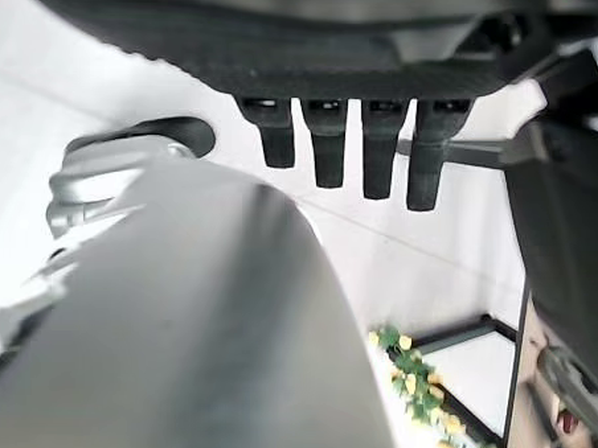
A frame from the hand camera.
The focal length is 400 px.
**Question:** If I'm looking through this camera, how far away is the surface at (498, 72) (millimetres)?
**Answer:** 61 mm

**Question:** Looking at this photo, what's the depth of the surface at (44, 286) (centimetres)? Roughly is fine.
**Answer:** 14 cm

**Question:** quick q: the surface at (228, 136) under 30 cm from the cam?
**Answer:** no

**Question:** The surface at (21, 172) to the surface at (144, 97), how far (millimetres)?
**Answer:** 175 mm

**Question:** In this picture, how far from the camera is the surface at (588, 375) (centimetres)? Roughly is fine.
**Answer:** 7 cm

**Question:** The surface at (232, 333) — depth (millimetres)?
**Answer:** 96 mm

